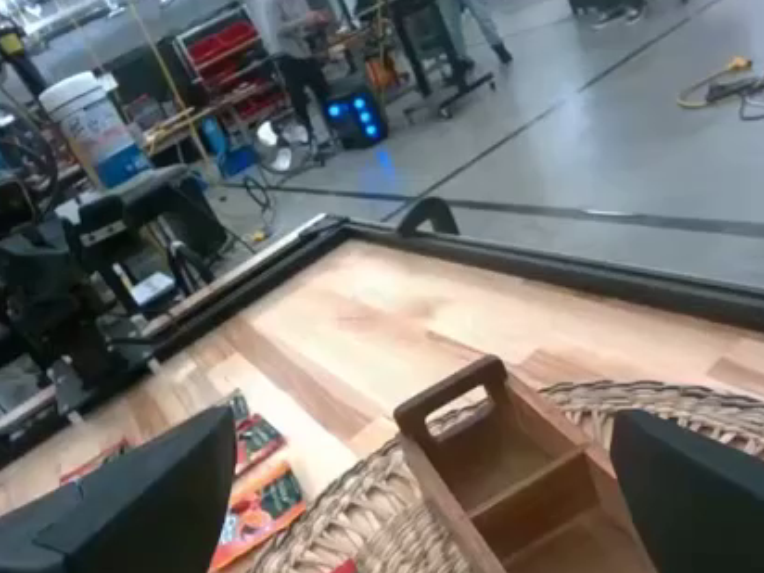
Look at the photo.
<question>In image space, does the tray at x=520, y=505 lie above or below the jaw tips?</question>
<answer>below</answer>
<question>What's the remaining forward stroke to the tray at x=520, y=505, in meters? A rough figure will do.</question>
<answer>approximately 0.14 meters</answer>
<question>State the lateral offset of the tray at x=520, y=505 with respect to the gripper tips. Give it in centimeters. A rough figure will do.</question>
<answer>right 6 centimeters</answer>
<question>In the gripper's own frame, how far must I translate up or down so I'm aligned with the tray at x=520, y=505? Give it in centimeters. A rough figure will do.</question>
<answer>down 12 centimeters</answer>
